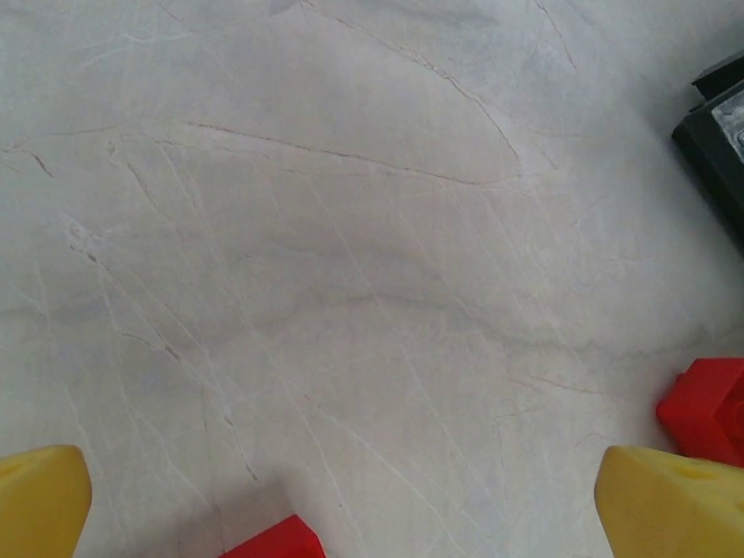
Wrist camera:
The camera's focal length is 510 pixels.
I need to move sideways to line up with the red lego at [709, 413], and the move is 125 millimeters to the right.
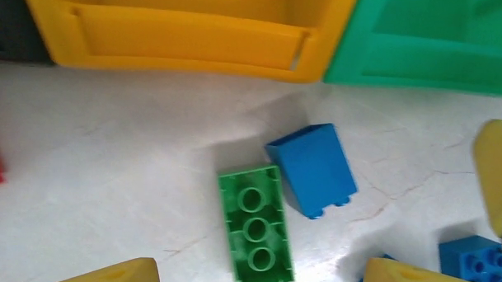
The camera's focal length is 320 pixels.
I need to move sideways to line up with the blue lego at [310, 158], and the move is 25 millimeters to the right.
